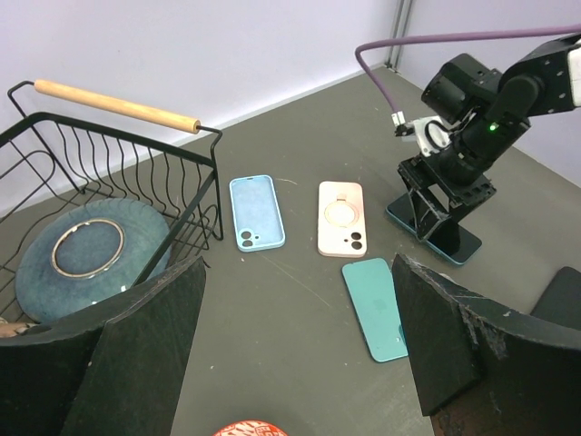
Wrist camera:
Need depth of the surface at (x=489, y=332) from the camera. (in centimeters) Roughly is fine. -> 7
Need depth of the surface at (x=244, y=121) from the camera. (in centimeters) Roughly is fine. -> 76
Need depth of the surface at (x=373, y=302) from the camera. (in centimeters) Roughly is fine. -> 50
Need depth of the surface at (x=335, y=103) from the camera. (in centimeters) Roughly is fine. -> 80
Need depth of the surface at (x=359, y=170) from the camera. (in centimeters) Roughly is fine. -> 67
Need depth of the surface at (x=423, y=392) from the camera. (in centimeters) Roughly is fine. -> 11
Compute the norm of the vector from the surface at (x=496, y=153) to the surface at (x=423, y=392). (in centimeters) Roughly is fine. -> 39
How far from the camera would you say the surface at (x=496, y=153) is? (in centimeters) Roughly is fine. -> 42
